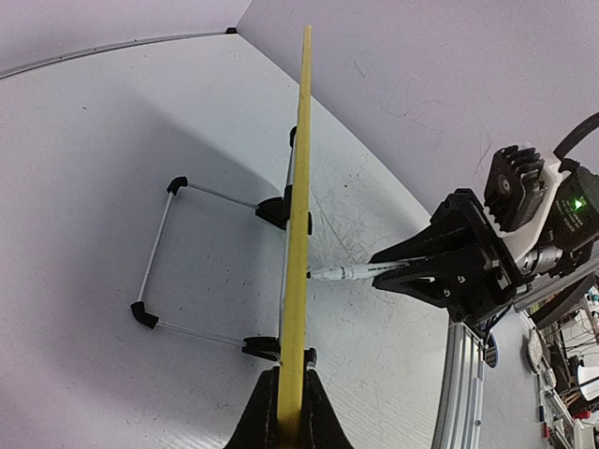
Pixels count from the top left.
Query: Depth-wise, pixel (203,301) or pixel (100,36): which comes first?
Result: pixel (203,301)
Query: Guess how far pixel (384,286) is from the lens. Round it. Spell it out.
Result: twenty-two centimetres
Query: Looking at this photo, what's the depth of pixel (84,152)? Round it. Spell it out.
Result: twenty-eight centimetres
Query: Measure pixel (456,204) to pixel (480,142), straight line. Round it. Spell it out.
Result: forty-nine centimetres
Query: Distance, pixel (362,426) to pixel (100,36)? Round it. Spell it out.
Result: sixty-three centimetres
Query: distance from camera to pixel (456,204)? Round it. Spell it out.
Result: twenty-three centimetres
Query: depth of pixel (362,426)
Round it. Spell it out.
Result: twenty-nine centimetres
